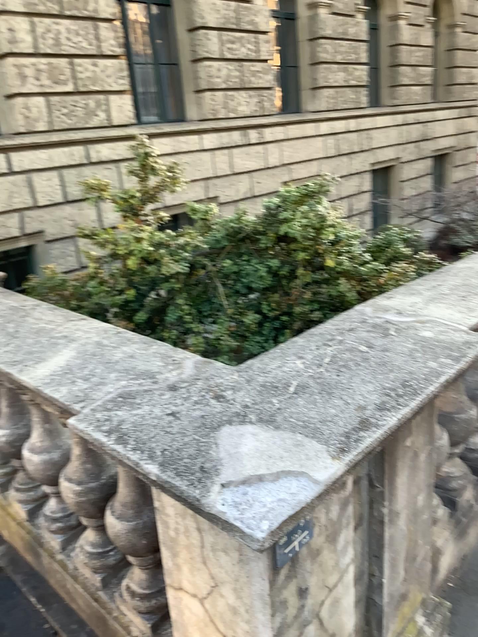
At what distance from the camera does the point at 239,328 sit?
111 inches

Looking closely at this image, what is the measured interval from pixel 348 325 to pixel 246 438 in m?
0.59

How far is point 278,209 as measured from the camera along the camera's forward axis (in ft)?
9.07

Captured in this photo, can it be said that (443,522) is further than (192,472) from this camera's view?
Yes

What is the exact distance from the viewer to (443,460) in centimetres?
197

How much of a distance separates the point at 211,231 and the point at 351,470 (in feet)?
7.01

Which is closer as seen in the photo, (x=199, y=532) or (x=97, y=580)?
(x=199, y=532)

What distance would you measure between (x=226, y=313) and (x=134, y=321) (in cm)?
49

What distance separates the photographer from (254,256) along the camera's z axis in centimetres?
300

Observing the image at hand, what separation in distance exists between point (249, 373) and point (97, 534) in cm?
107

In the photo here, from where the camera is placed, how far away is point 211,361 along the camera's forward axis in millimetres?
1349

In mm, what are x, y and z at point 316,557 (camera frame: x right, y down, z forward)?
(162, 510, 1098)

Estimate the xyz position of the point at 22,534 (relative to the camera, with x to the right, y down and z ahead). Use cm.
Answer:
(-90, 93, 221)

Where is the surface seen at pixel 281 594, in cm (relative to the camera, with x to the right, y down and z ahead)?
(8, 55, 103)

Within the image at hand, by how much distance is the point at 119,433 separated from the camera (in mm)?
1029

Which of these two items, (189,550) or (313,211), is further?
(313,211)

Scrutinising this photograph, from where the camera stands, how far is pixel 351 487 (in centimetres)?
119

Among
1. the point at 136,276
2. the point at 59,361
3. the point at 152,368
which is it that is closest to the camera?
the point at 152,368

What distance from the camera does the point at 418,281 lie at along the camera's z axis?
6.06 feet

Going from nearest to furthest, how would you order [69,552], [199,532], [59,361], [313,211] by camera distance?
[199,532] → [59,361] → [69,552] → [313,211]

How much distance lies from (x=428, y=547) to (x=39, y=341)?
130 cm

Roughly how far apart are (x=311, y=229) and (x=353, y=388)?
5.46ft

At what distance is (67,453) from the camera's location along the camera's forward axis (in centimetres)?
188
